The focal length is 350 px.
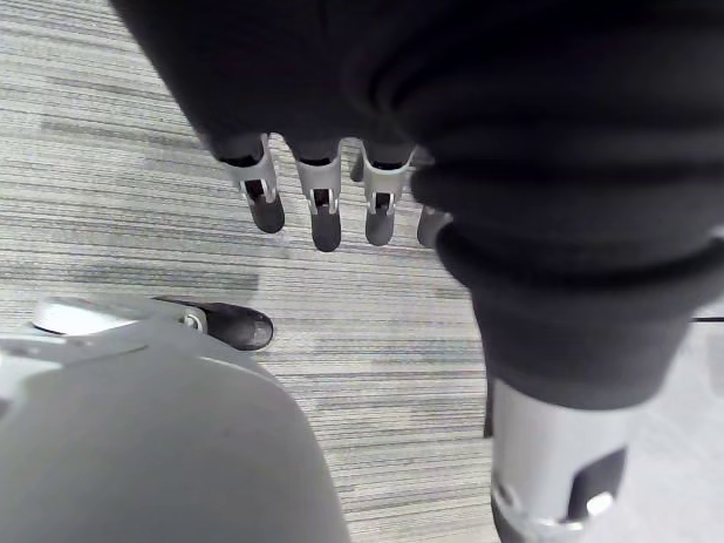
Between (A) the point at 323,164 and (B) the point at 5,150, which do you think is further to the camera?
(B) the point at 5,150

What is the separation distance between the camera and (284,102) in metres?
0.085

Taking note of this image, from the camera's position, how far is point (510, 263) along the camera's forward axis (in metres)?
0.064

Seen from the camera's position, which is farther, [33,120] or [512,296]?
[33,120]

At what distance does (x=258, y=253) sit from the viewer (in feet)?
1.840

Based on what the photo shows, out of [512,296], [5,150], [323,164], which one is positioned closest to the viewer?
[512,296]

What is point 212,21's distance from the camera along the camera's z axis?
0.067 m

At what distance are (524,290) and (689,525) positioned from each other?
2.421ft

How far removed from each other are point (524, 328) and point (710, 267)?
29mm

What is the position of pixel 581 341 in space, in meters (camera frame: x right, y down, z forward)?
(0.038, 0.012, 0.060)

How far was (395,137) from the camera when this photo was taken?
3.23 inches

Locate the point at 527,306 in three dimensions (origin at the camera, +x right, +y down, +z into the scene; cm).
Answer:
(2.9, 0.6, 6.2)

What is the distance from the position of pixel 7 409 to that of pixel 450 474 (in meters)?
0.698

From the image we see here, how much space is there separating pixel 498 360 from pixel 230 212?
54.2 cm

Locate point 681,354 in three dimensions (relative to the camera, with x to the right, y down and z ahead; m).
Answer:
(0.497, 0.129, 0.537)

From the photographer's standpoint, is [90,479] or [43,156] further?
[43,156]

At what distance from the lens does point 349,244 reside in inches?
23.77

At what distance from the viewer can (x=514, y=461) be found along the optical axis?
0.074m

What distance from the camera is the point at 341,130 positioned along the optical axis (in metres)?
0.088

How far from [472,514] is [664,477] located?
0.330 metres

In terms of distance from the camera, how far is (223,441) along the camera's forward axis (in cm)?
13.6

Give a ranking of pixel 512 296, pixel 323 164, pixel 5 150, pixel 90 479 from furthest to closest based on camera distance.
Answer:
1. pixel 5 150
2. pixel 323 164
3. pixel 90 479
4. pixel 512 296

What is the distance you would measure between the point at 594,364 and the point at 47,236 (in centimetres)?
64.2
